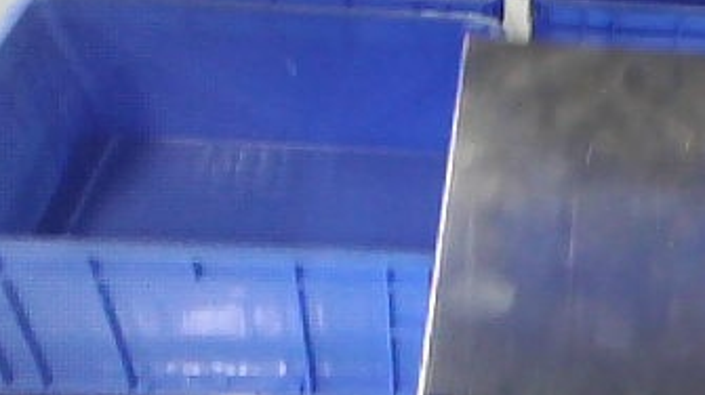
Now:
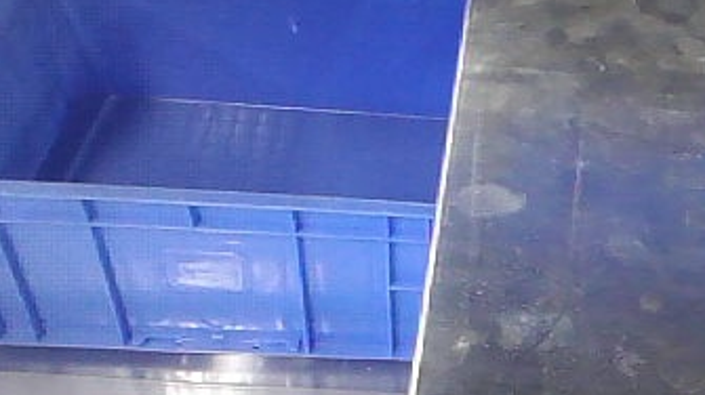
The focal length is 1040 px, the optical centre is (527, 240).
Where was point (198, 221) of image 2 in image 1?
[200, 274]
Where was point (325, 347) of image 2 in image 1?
[327, 391]
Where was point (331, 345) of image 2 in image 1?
[333, 389]
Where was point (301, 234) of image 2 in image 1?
[302, 282]
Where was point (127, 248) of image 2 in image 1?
[131, 299]
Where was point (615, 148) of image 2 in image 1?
[603, 234]
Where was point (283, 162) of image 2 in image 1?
[283, 202]
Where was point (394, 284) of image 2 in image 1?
[394, 330]
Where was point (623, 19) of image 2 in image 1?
[610, 102]
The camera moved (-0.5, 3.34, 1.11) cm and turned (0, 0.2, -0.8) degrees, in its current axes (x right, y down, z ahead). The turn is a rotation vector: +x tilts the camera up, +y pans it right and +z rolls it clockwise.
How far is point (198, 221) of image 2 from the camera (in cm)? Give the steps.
Same point in image 1: (200, 274)
Lens distortion: small
With the camera's turn undone = (200, 274) rotated by (0, -0.2, 0.8) degrees = (196, 269)
Shift in y = 269 − 221 = 48 px
Pixels from centre = 269 − 240 = 29 px
Depth = (focal length × move down − pixels from centre × move ahead) ÷ shift = (1040 × 3.34 − 29 × 1.11) ÷ 48 = (3473.6 − 32.19) ÷ 48 = 3441.41 ÷ 48 = 71.7 cm
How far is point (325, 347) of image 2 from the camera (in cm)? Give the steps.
Same point in image 1: (327, 391)
Lens distortion: small
With the camera's turn undone = (327, 391) rotated by (0, -0.2, 0.8) degrees = (321, 388)
Shift in y = 388 − 347 = 41 px
Pixels from centre = 388 − 240 = 148 px
Depth = (focal length × move down − pixels from centre × move ahead) ÷ shift = (1040 × 3.34 − 148 × 1.11) ÷ 41 = (3473.6 − 164.28) ÷ 41 = 3309.32 ÷ 41 = 80.7 cm
